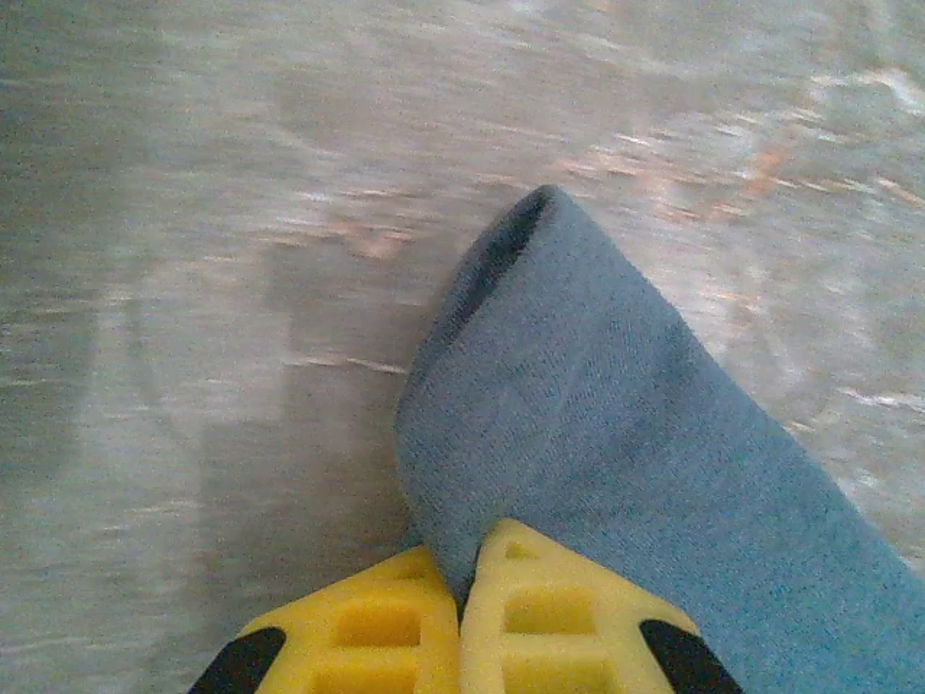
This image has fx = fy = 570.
<question>Report the horizontal and vertical correction that brings the gripper in line with the blue cloth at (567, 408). No need to be exact.</question>
<answer>Right: 1 inch, up: 1 inch.</answer>
<question>Is the blue cloth beyond where the jaws end up after a 0.86 inches advance along their pointing direction? Yes or no?</question>
<answer>No.</answer>
